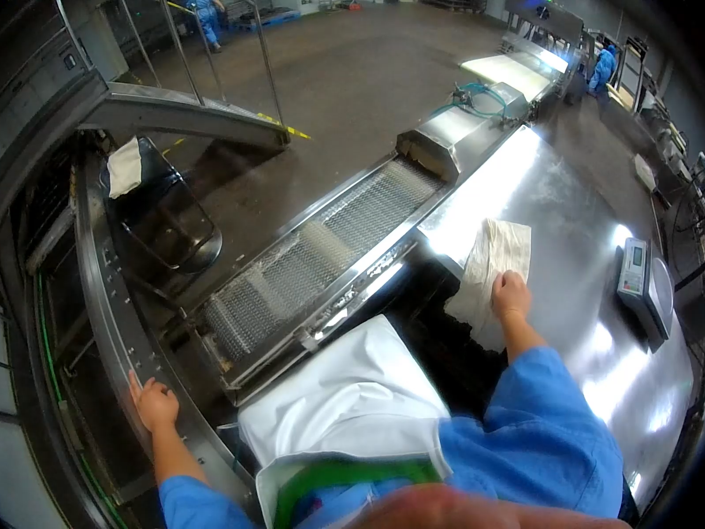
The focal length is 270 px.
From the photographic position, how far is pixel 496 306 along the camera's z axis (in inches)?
19.99

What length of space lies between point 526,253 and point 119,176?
149.9 cm

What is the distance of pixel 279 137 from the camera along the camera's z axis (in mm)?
1623

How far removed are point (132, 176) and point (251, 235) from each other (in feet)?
2.460

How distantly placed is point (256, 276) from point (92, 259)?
53.3 centimetres

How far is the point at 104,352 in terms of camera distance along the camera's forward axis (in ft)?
1.314

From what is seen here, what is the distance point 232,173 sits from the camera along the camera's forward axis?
166.8 cm

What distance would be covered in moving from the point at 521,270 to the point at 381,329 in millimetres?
380

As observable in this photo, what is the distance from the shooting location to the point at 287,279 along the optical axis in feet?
1.856

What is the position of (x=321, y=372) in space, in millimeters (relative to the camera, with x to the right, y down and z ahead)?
(-73, 271, 640)

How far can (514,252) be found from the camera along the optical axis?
21.53 inches

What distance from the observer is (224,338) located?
507mm

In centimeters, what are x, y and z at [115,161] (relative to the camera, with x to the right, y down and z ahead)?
(-104.2, -46.8, 78.7)

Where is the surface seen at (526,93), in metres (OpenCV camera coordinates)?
(0.845, -0.789, 0.879)

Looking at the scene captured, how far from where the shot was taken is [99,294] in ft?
1.519

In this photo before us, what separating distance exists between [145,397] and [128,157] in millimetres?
1069

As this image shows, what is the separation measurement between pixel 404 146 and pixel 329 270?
1.342 feet

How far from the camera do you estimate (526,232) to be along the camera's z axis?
55.7 centimetres
